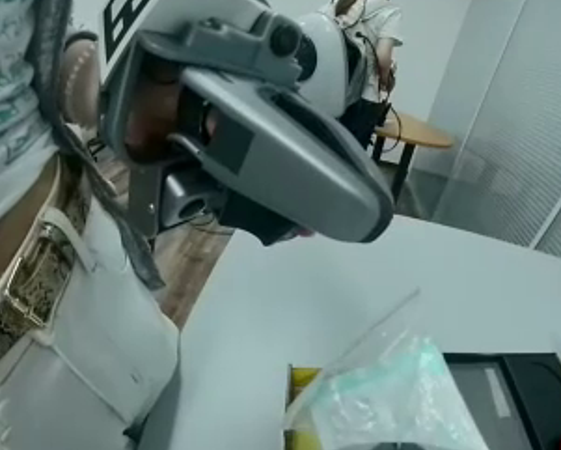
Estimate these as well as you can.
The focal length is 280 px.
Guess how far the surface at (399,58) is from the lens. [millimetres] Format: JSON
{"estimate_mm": 2616}
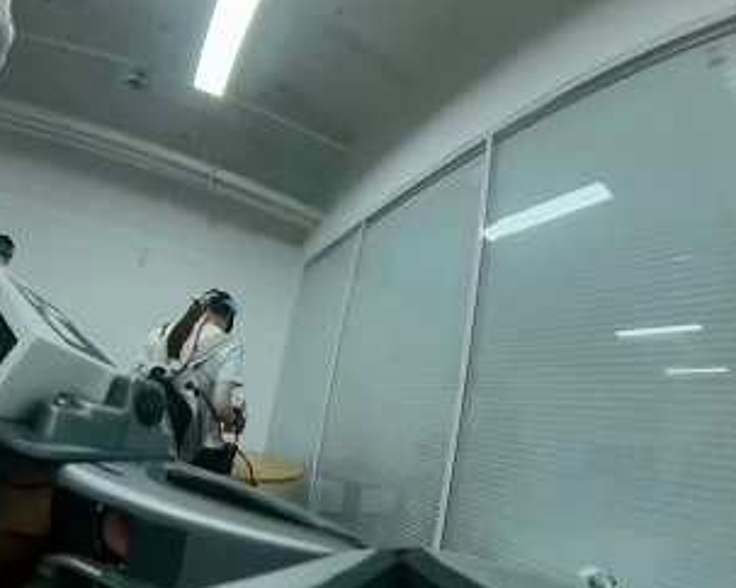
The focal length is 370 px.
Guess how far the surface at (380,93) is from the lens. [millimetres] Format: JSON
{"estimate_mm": 3035}
